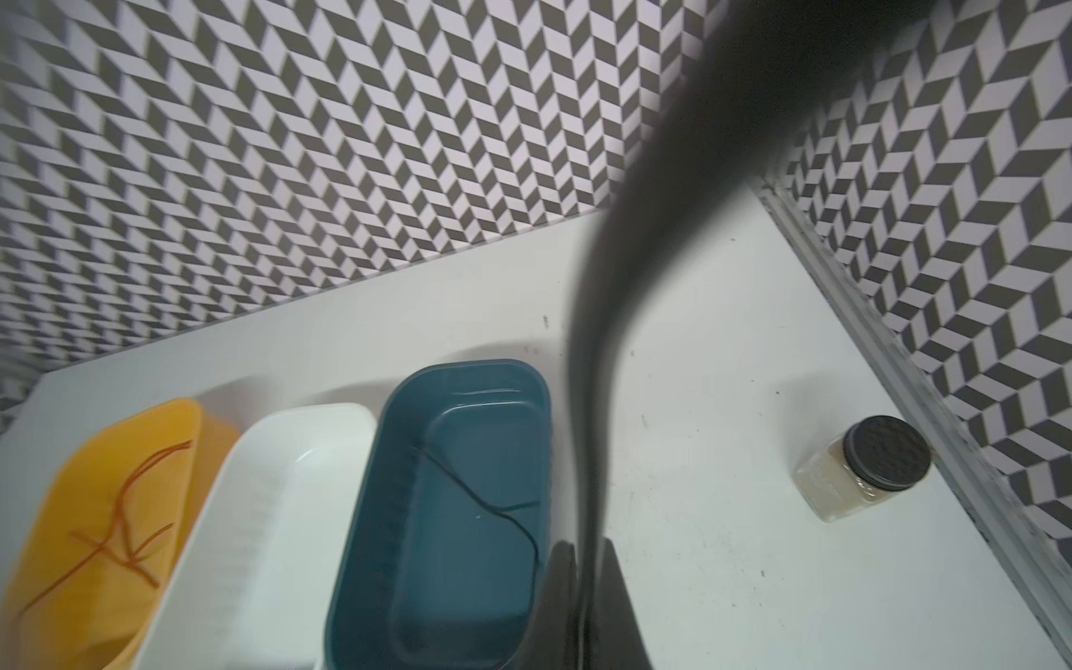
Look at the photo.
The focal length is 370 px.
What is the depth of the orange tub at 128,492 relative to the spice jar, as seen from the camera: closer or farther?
farther
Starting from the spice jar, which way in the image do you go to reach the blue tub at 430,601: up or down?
down
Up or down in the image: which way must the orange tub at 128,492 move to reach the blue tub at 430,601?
down
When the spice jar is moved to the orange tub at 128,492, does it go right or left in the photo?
left
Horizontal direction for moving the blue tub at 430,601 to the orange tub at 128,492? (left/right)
left
